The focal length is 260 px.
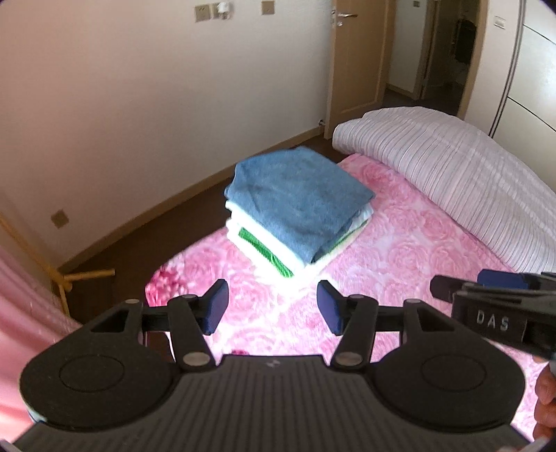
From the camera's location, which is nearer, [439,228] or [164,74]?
[439,228]

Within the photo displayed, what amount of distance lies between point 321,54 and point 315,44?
104 millimetres

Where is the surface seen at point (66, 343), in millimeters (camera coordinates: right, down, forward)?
(-62, 36, 53)

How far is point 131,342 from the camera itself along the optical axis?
2.41 inches

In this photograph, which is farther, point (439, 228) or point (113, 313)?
point (439, 228)

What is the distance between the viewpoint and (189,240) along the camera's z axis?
4.343 feet

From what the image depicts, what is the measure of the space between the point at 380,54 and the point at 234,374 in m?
2.293

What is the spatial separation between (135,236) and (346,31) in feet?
6.038

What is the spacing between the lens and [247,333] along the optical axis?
490 mm

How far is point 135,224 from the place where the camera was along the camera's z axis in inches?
53.18

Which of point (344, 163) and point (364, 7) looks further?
point (364, 7)

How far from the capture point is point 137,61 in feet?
2.803

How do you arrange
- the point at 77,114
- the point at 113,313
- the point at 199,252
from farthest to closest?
the point at 77,114 → the point at 199,252 → the point at 113,313

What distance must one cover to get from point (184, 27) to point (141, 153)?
648mm

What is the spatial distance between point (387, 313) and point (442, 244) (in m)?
0.727

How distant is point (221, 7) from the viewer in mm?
899

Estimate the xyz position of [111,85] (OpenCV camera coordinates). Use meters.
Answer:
(-0.689, -0.582, 0.841)

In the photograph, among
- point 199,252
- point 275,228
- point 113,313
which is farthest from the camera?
point 199,252

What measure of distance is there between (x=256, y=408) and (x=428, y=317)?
2.71 inches

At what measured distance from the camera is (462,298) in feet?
0.365

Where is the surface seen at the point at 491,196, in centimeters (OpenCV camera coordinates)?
(70.5, -8.2, 61.7)

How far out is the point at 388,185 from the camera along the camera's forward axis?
0.799 m

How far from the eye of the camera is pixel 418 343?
0.200 feet
